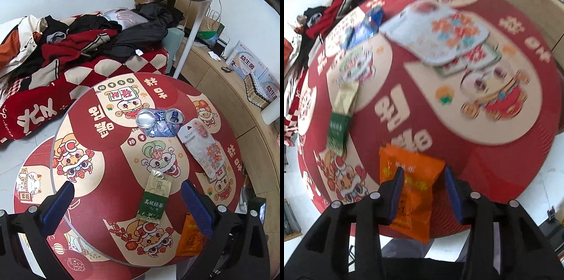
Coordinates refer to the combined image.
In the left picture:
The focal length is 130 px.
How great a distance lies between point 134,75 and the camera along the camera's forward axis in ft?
1.370

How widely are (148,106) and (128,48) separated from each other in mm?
455

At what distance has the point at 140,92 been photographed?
388 mm

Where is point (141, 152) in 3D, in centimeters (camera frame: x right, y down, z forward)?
(0.4, 3.0, 31.0)

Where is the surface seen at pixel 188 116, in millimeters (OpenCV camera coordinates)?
(151, -73, 388)

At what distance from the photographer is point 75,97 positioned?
0.654 m

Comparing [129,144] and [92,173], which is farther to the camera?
[129,144]

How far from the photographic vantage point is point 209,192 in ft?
0.993

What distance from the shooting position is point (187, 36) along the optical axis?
2.415 feet

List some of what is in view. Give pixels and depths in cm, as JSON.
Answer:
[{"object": "crushed can", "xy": [159, 122], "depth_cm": 34.1}, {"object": "green tea sachet", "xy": [154, 198], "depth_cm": 26.4}]

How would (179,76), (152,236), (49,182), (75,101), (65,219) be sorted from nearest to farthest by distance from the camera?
(65,219), (152,236), (49,182), (75,101), (179,76)

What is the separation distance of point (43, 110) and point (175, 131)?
0.678 m

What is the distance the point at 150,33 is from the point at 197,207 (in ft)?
2.578

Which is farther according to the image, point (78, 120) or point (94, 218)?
point (78, 120)

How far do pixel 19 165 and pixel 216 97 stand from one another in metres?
1.338

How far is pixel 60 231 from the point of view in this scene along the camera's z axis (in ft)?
0.748

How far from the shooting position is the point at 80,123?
0.308 metres

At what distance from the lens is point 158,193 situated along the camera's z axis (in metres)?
0.270
